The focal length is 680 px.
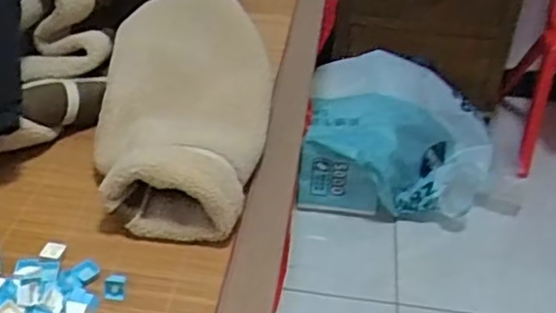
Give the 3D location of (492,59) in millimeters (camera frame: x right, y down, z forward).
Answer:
(543, -245, 1740)

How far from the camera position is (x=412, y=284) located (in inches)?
50.96

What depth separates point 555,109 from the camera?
6.275ft

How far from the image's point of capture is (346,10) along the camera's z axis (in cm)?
146.1

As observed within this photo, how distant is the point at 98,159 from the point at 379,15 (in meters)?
0.975

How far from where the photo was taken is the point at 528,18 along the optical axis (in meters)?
1.652

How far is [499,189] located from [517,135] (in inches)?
6.49

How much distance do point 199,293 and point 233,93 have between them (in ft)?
0.916

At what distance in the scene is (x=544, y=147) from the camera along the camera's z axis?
184.0 centimetres

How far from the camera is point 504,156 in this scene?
1602mm

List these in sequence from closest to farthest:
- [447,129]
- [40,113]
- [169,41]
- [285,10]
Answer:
[40,113]
[169,41]
[285,10]
[447,129]

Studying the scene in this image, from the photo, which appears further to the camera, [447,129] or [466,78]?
[466,78]

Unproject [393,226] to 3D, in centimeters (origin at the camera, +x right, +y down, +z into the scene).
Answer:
(23.7, 14.3, 141.0)

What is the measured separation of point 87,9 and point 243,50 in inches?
7.88

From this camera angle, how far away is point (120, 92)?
745 mm

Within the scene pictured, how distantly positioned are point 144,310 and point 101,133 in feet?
0.754

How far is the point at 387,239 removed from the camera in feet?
4.567

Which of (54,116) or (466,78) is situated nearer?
(54,116)

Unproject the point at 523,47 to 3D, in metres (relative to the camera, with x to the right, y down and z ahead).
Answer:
(0.634, -0.280, 1.777)

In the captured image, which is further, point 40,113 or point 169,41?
point 169,41

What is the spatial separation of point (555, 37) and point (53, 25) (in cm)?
119.4

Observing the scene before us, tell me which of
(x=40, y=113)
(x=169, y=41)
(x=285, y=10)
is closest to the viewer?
(x=40, y=113)

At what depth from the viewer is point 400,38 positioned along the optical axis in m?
1.646
